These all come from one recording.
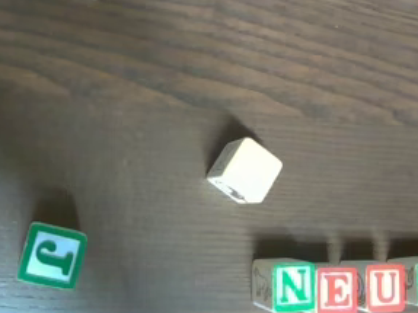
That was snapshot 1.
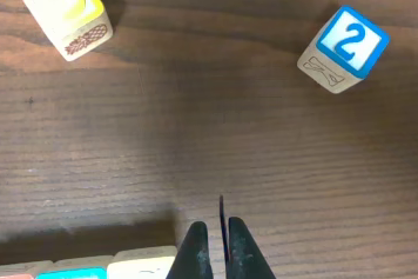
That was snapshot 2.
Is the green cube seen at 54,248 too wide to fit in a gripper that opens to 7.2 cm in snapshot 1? No.
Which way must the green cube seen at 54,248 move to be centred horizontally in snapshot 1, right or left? Right.
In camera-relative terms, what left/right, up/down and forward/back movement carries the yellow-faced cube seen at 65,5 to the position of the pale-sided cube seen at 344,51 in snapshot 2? Right: 13.4 cm; down: 2.0 cm; forward: 0.9 cm.
